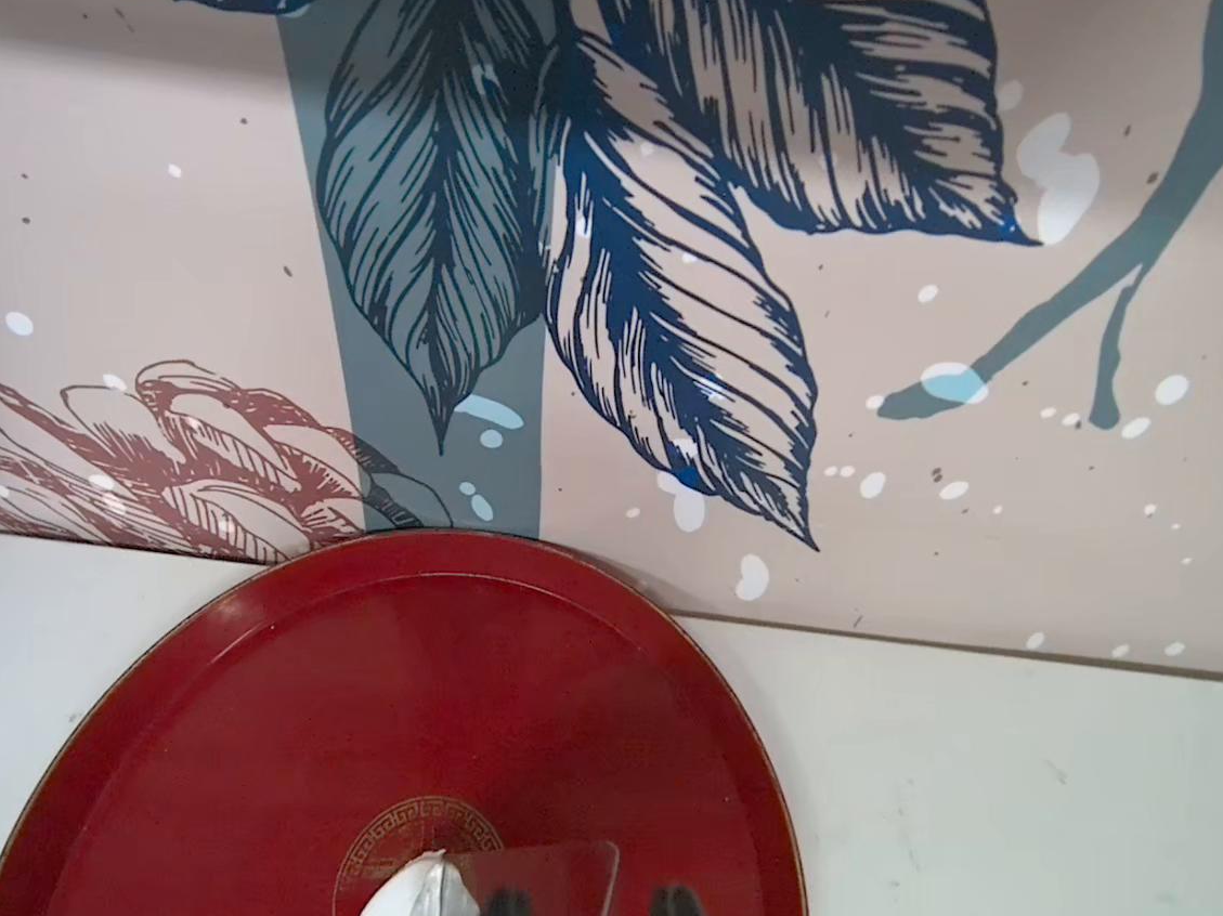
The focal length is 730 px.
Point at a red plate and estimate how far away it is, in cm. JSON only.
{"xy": [426, 691], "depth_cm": 34.3}
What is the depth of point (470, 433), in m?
0.329
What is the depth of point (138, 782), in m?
0.307
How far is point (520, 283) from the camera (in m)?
0.272
